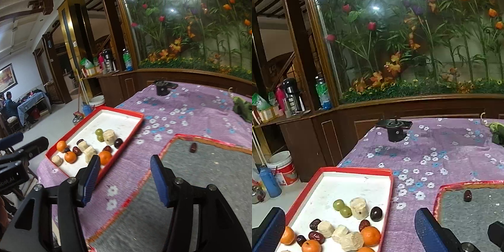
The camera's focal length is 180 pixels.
Input: Report the depth value at the purple floral tablecloth at (441,151).
Output: The depth is 22 in.
Input: Report the depth value at the red-rimmed white tray at (383,193).
Output: The depth is 16 in.
Input: Report the depth value at point (452,198).
Output: The depth is 13 in.
Input: Report the depth value at point (257,65).
Output: The depth is 71 in.
Input: Report the depth value at point (479,88).
Output: The depth is 52 in.
Input: Report the depth value at point (284,171).
Output: The depth is 68 in.
Input: What's the distance from my viewpoint to point (316,154)?
Output: Point (316,154) sits about 65 in away.
Input: Quick one: point (483,219) or point (369,197), which is farther out from the camera?
Output: Point (369,197), by depth.
